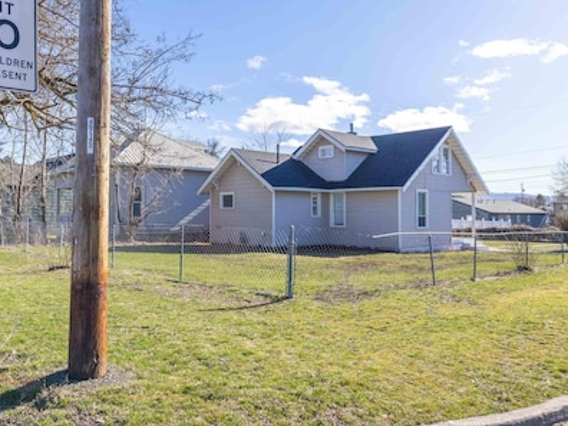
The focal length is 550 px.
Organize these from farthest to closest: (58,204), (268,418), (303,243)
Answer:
(58,204)
(303,243)
(268,418)

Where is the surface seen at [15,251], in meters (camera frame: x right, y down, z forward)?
(-9.06, 1.30, 18.26)

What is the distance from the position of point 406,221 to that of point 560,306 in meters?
13.7

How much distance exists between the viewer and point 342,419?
409 centimetres

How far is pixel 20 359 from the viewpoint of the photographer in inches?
211

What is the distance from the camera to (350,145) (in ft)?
80.7

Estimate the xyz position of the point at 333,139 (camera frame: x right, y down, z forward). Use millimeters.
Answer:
(2236, -3325, 24794)

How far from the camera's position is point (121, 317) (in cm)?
748

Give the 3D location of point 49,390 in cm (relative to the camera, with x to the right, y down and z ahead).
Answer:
(-192, 145, 446)

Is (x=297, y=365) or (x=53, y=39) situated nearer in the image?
(x=297, y=365)

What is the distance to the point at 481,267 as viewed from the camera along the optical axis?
617 inches

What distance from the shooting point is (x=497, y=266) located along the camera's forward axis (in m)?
16.2

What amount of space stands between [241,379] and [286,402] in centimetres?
65

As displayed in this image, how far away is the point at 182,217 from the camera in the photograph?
31283mm

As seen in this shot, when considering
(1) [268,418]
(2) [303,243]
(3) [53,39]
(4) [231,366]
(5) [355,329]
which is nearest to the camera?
(1) [268,418]

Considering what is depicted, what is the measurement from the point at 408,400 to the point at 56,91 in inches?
333

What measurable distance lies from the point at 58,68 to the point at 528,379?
9113 millimetres

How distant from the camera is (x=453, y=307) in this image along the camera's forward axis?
907cm

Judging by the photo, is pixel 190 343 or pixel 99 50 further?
pixel 190 343

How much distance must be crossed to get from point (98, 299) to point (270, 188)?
18210 mm

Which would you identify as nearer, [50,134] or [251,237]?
[50,134]

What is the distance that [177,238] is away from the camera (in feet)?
95.7

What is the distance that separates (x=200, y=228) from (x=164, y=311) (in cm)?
2346
